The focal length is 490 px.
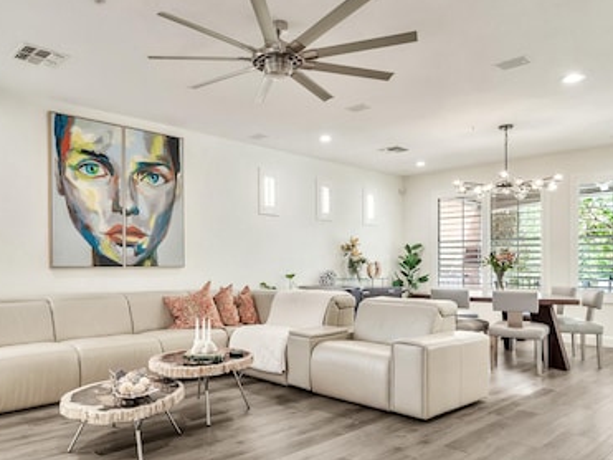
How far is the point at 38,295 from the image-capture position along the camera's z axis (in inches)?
183

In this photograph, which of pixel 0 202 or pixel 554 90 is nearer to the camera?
pixel 0 202

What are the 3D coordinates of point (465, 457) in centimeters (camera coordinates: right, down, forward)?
(96, 141, 310)

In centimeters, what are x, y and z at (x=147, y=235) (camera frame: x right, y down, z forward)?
(-189, 7, 559)

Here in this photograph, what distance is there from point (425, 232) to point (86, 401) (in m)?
7.81

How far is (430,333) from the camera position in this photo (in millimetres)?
4286

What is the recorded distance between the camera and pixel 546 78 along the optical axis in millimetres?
4908

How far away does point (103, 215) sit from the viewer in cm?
518

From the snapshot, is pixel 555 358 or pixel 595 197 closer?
pixel 555 358

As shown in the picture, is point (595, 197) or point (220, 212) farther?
point (595, 197)

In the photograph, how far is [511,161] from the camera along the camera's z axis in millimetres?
8752

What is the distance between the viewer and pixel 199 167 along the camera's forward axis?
630cm

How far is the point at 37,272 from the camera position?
15.3 ft

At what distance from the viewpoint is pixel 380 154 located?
800 centimetres

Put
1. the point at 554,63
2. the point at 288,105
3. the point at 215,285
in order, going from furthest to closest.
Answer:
the point at 215,285, the point at 288,105, the point at 554,63

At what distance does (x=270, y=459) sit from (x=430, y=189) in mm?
7582

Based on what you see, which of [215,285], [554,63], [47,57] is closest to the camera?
[47,57]

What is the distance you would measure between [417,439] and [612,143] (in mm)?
6203

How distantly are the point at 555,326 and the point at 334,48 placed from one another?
4.66 m

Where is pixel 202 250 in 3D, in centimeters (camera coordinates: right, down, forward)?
(-138, 28, 626)

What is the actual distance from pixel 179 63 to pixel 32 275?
8.40 feet

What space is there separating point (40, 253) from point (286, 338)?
2.66 metres

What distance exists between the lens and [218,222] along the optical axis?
6.50 m
